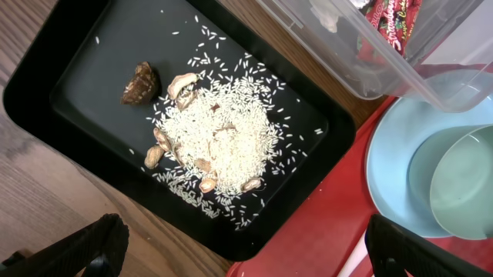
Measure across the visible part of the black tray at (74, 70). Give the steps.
Physical size ≈ 27.3 cm
Edge pixels: (48, 18), (312, 189)
Size in the image = sqrt((312 - 48)^2 + (189 - 18)^2) = 315 px
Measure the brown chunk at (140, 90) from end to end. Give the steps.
Physical size ≈ 3.7 cm
Edge pixels: (133, 104), (152, 69)
Size in the image = sqrt((152 - 133)^2 + (104 - 69)^2) = 40 px
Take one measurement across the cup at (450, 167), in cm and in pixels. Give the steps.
Physical size ≈ 10.9 cm
Edge pixels: (450, 128), (450, 232)
Size in the image = 232 - 128 = 104 px
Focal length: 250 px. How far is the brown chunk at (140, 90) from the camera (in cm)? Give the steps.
Distance from the camera = focal length * physical size / size in the image = 250 * 3.7 / 40 = 23.1 cm
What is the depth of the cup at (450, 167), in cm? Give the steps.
Distance from the camera = focal length * physical size / size in the image = 250 * 10.9 / 104 = 26.2 cm
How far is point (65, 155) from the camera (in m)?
0.22
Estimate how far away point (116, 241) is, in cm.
8.9
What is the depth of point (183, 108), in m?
0.25
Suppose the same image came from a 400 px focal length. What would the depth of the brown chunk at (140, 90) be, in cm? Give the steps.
Distance from the camera = focal length * physical size / size in the image = 400 * 3.7 / 40 = 37.0 cm
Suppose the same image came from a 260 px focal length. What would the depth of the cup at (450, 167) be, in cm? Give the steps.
Distance from the camera = focal length * physical size / size in the image = 260 * 10.9 / 104 = 27.2 cm
